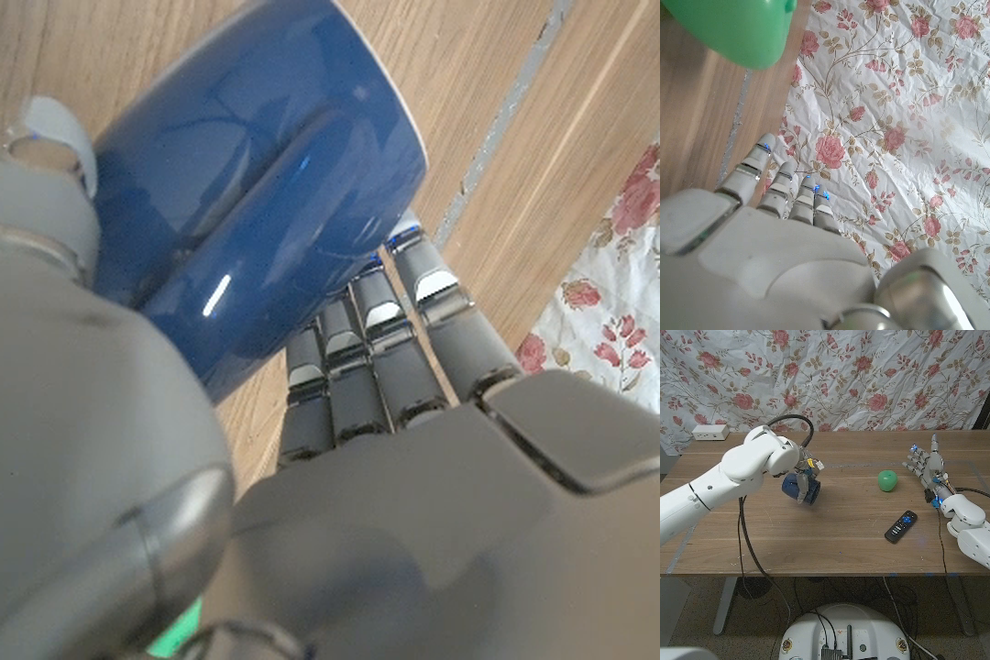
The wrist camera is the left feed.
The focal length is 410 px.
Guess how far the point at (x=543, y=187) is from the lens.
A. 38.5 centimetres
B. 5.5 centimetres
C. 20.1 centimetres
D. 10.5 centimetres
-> A
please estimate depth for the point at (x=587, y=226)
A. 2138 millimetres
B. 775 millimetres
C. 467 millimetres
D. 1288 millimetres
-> C
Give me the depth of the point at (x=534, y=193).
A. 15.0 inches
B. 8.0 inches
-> A
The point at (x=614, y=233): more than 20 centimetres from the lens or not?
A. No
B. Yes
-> B
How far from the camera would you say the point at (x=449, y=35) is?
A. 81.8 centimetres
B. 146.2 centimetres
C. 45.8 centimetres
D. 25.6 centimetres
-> D
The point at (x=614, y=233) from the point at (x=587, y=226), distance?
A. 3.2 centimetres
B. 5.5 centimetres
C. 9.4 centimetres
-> A
